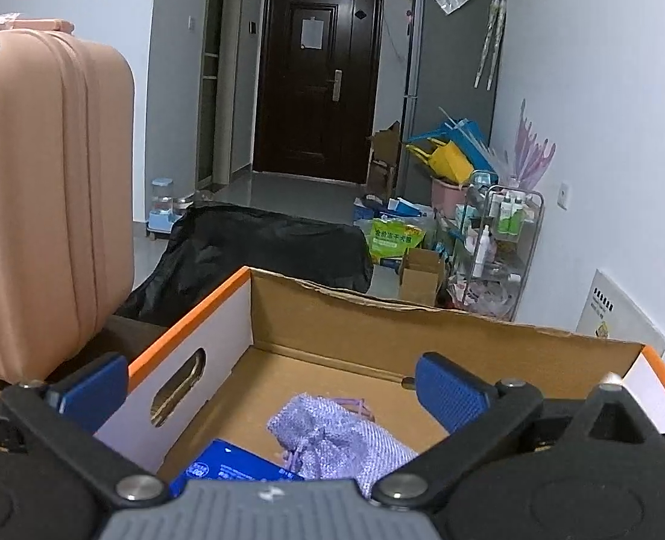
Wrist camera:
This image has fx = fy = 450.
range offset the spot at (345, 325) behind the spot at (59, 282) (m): 0.097
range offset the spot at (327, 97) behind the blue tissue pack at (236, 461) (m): 4.070
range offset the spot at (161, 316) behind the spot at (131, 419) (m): 0.798
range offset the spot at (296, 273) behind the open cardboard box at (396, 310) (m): 0.690
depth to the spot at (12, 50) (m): 0.169
